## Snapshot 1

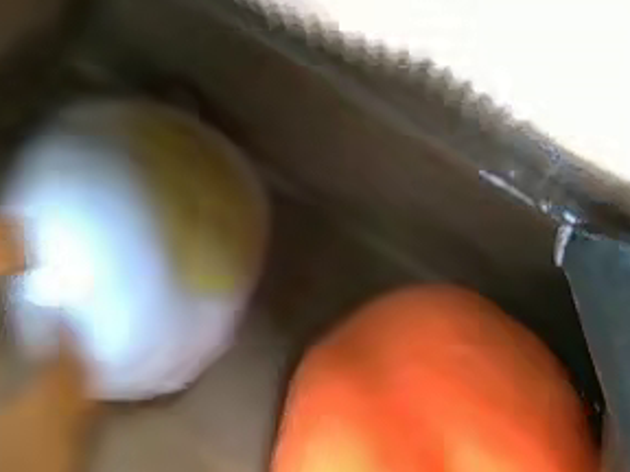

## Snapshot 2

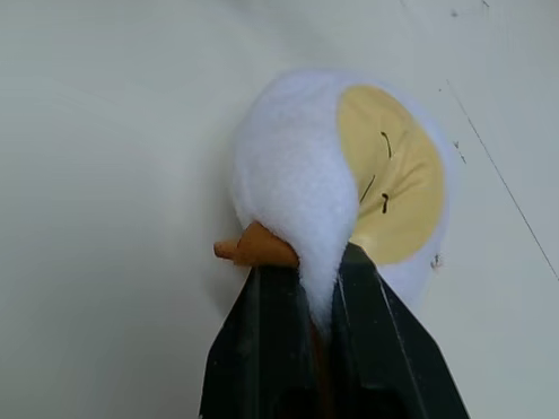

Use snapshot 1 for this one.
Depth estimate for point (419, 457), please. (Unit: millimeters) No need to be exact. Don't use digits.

One hundred sixty-three millimetres.

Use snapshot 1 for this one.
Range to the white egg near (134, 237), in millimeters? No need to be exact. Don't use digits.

One hundred seventy-four millimetres.

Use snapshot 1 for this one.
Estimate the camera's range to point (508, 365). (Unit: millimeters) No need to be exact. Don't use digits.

One hundred seventy millimetres.

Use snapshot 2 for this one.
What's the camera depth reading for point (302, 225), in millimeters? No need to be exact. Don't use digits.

Seventy-six millimetres.

